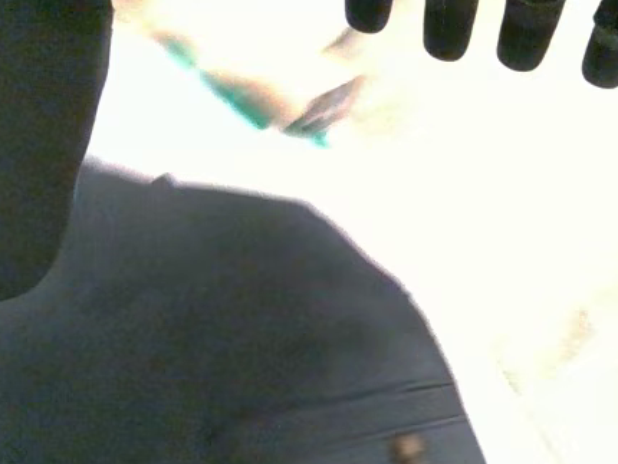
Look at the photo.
Q1. Depth reading at the spot at (549, 234)?
A1. Around 641 mm

Q2. From the viewpoint of this shot, is the spot at (489, 345) under 1600 mm away? Reply YES or NO.
A2. YES

Q3. Range to the spot at (426, 293)?
A3. Around 693 mm

Q4. How much distance separates the camera from the spot at (581, 342)?
A4. Around 593 mm

